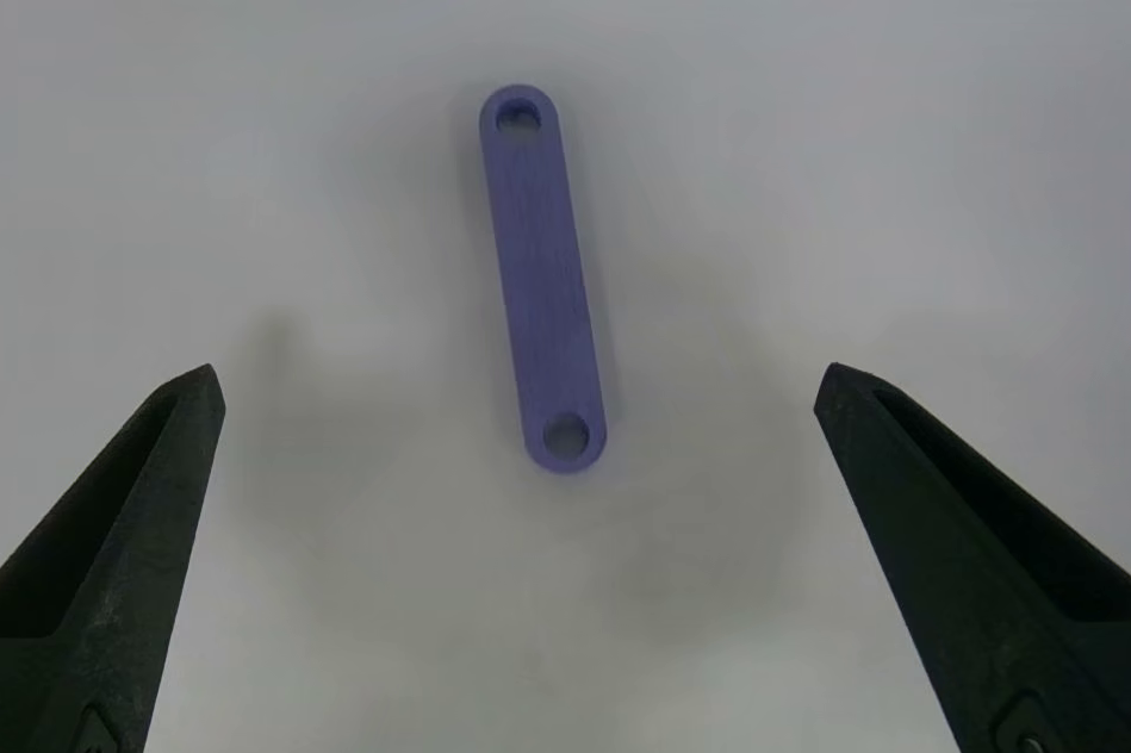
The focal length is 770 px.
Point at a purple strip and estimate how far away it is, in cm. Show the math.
Position in the image: (542, 277)
Opposite edges: (514, 84), (571, 473)
Apparent span = sqrt((571 - 514)**2 + (473 - 84)**2) = 393 px
Real span ~ 8.7 cm
Distance from the camera = focal length * real span / apparent span = 770 * 8.7 / 393 = 17.0 cm
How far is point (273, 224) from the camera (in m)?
0.183
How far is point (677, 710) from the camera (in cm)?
16.8
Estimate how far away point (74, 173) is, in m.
0.187
